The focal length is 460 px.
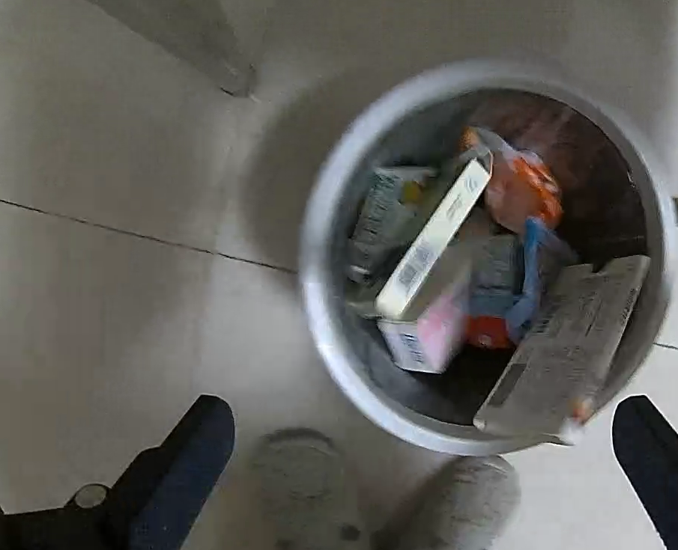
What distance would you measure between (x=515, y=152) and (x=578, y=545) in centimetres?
67.9

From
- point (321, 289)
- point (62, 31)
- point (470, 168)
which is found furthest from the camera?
point (62, 31)

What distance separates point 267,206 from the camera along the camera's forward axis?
505mm

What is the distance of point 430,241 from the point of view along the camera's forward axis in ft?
0.937

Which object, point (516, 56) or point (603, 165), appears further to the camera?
point (516, 56)

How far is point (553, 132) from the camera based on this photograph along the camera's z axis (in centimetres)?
29.2

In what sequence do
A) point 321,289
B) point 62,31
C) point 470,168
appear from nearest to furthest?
point 321,289
point 470,168
point 62,31

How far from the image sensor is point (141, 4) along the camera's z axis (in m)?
0.202

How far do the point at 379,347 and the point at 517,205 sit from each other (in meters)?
0.151

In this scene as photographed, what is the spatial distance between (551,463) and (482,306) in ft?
1.304

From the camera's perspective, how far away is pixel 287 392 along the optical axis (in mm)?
539

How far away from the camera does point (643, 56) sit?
48.1 centimetres

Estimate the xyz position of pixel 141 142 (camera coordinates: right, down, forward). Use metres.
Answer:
(-0.235, -0.150, 0.488)

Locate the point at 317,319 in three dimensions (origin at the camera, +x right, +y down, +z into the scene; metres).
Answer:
(-0.012, 0.025, 0.258)

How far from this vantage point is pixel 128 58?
471mm

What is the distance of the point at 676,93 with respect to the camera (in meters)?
0.490

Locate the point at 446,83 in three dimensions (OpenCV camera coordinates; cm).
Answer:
(5.9, -11.0, 24.1)

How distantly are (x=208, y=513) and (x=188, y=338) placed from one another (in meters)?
0.260

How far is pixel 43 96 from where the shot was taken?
1.550ft

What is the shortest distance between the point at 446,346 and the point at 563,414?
115 mm

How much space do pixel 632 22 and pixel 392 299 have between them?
0.555m

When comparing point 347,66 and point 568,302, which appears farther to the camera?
point 347,66

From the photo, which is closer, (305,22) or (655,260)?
(655,260)
